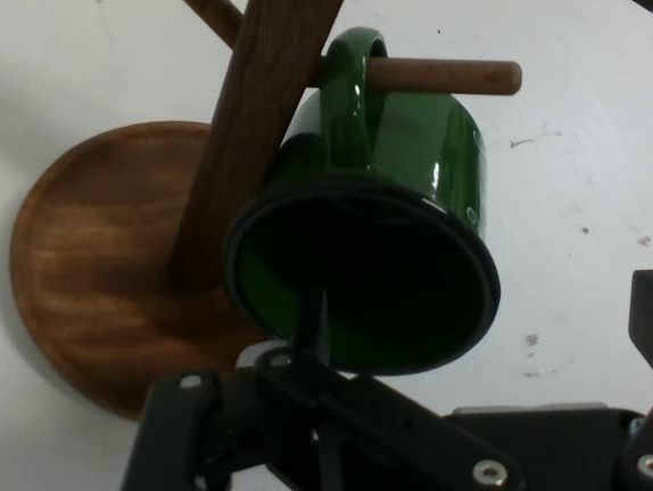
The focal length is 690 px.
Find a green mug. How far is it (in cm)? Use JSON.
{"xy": [365, 217], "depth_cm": 29.6}
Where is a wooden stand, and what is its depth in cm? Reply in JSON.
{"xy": [125, 314], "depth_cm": 27.3}
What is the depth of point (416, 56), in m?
0.450
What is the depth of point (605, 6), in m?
0.590
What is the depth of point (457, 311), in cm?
23.7
